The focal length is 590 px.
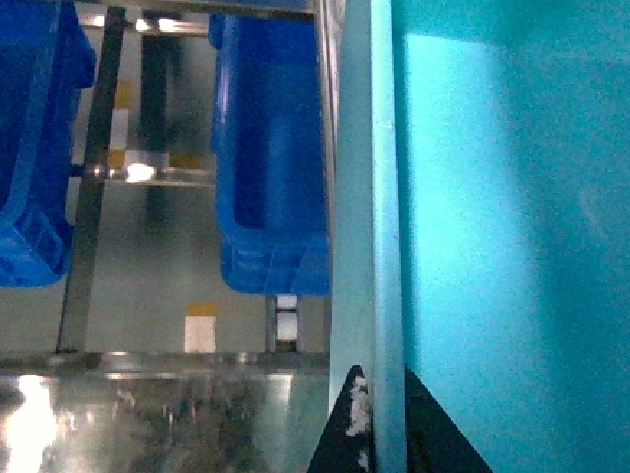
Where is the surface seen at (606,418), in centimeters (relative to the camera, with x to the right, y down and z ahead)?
(9.4, 5.9, 18.4)

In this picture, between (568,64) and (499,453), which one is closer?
(499,453)

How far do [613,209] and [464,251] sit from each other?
2.60 inches

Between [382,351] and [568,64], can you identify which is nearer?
[382,351]

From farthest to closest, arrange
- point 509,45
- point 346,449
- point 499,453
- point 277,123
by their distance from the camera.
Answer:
point 277,123 → point 509,45 → point 499,453 → point 346,449

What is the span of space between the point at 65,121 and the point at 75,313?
19.3 centimetres

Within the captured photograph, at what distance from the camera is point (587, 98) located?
23.2cm

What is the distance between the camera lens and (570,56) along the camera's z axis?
0.24 metres

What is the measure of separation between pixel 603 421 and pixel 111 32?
69.6 cm

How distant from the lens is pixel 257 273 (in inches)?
21.75

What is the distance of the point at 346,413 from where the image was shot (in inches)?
3.17

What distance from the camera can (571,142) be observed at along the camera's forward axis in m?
0.22

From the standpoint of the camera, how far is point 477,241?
7.87 inches

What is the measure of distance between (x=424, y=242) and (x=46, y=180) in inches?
16.83

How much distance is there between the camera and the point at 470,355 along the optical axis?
182 mm

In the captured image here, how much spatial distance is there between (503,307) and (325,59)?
0.16 meters

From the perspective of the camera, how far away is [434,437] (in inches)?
3.01

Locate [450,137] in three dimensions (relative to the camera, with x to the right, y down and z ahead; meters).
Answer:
(0.049, -0.036, 0.213)

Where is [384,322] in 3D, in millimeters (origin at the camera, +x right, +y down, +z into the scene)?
(10, 12, 83)

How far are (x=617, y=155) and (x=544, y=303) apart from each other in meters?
0.07

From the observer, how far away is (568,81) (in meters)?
0.23

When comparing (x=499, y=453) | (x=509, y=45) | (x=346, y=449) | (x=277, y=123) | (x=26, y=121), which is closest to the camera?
(x=346, y=449)
